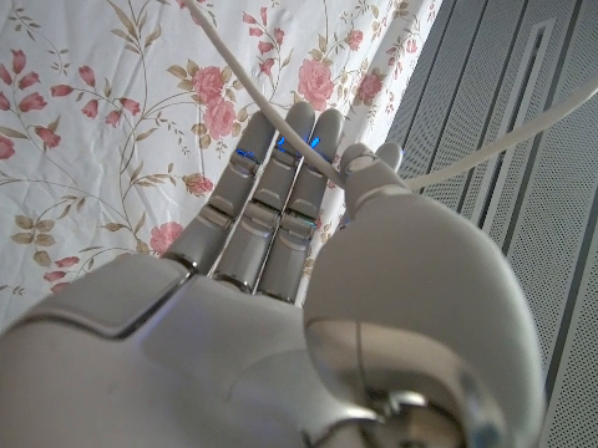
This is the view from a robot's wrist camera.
<question>Please tell me the depth of pixel (488, 235) as seen from the camera. (Unit: mm) Say it as you would aloud.</question>
<answer>One thousand one hundred nineteen millimetres.</answer>
<question>I want to know how far pixel (85, 47) is from the camera. (Unit: mm) Say it as you would aloud.</question>
<answer>Three hundred fifty-two millimetres.</answer>
<question>Quick one: depth of pixel (177, 98)? (Unit: mm) Say it as you would aloud.</question>
<answer>Four hundred twenty millimetres.</answer>
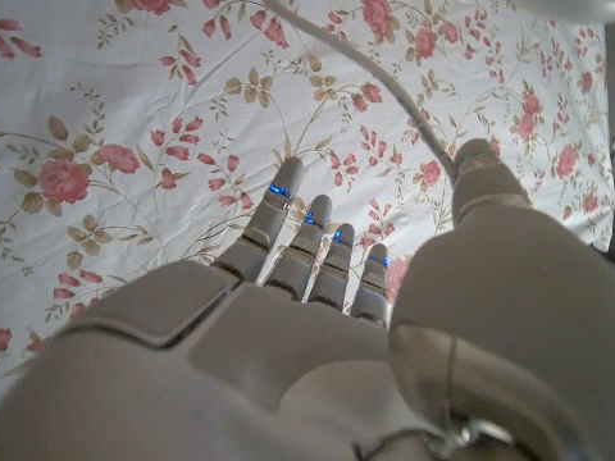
<question>Please tell me the depth of pixel (41, 304) as seen from the camera. (Unit: mm) Say it as you would aloud.</question>
<answer>Three hundred ninety-seven millimetres.</answer>
<question>I want to know how far pixel (565, 140) is from the camera. (Unit: mm) Say it as you would aloud.</question>
<answer>Five hundred eighty millimetres.</answer>
<question>Quick one: depth of pixel (113, 101)? (Unit: mm) Say it as you would aloud.</question>
<answer>Three hundred eighty millimetres.</answer>
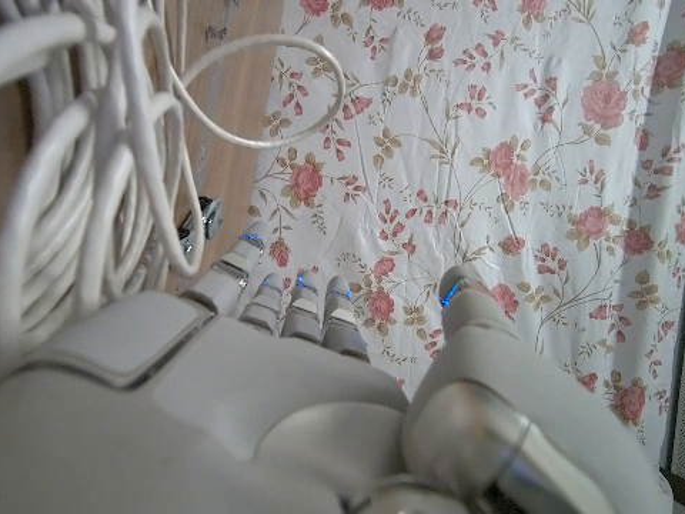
<question>Please tell me the depth of pixel (641, 162) as seen from the camera. (Unit: mm) Say it as you would aloud.</question>
<answer>Six hundred sixty-one millimetres.</answer>
<question>I want to know how far pixel (119, 52) is from the camera. (Unit: mm) Say it as you would aloud.</question>
<answer>Eighty millimetres.</answer>
<question>Quick one: depth of pixel (634, 303)? (Unit: mm) Say it as you would aloud.</question>
<answer>Six hundred forty-five millimetres.</answer>
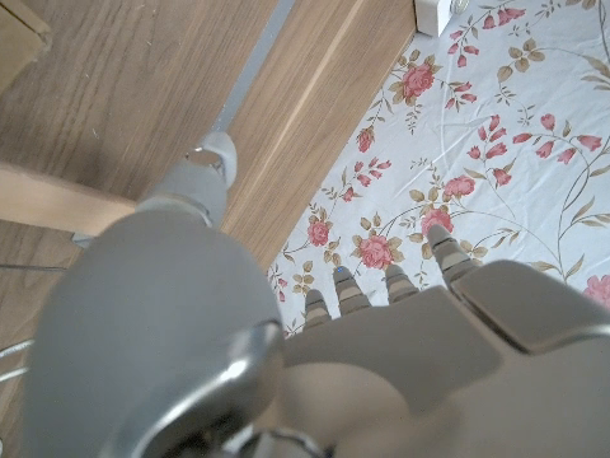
<question>Please tell me the depth of pixel (591, 110) as seen from the camera. (Unit: mm) Say it as you would aloud.</question>
<answer>Three hundred fifty-nine millimetres.</answer>
<question>I want to know how far pixel (289, 55) is from the camera. (Unit: mm) Say it as you would aloud.</question>
<answer>Three hundred forty-four millimetres.</answer>
<question>Quick one: depth of pixel (332, 238)? (Unit: mm) Say it as you would aloud.</question>
<answer>Five hundred thirty-six millimetres.</answer>
